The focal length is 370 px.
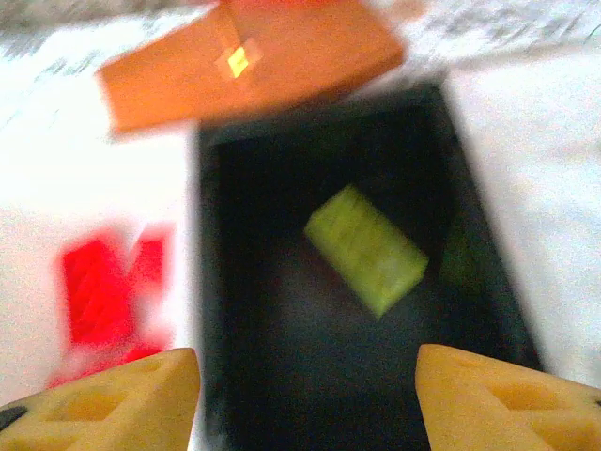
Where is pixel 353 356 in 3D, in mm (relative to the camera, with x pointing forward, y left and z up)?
(199, -27, -71)

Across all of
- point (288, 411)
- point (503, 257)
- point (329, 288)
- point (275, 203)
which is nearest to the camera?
point (503, 257)

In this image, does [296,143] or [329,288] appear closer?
[296,143]

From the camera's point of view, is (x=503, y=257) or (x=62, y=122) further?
(x=62, y=122)

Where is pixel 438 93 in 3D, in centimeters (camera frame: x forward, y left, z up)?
(16.4, -6.1, 5.9)

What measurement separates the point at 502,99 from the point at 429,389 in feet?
0.760

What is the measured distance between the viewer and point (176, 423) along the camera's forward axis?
0.257 feet

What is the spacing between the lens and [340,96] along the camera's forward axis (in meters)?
0.269

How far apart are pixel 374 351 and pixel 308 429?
53 mm

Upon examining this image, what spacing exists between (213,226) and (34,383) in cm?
16.7

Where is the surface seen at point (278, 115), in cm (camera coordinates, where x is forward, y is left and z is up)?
(17.2, 1.2, 5.2)

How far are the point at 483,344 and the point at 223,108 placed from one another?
0.699ft

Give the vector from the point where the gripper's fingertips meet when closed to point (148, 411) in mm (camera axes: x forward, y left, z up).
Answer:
(-28, 29, 2)

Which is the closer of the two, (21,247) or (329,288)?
(329,288)

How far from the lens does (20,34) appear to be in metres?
0.346

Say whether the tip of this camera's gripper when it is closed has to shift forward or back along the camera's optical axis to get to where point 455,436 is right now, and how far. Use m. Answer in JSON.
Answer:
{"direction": "back", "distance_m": 0.021}

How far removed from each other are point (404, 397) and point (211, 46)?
0.893ft

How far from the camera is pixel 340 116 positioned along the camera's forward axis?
0.171 meters

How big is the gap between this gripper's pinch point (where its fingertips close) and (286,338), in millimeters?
118

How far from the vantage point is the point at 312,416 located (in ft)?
0.625

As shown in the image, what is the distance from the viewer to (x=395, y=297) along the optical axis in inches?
8.08

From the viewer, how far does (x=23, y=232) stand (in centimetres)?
26.3

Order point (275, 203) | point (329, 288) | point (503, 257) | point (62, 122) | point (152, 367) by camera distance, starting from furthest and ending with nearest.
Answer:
point (62, 122), point (275, 203), point (329, 288), point (503, 257), point (152, 367)

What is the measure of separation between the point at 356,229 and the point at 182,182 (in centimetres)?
12.7

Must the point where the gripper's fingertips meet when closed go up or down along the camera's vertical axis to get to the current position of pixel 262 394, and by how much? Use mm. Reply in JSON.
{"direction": "down", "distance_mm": 51}

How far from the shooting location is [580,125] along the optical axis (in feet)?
0.766

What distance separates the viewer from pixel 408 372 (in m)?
0.192
